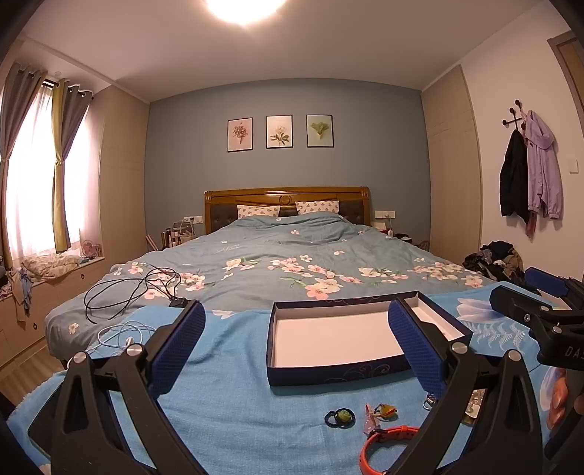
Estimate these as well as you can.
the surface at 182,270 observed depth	101.0 cm
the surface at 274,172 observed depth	241.7 cm
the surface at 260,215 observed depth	219.9 cm
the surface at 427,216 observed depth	245.5 cm
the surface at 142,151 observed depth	231.2 cm
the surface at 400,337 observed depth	9.1 cm
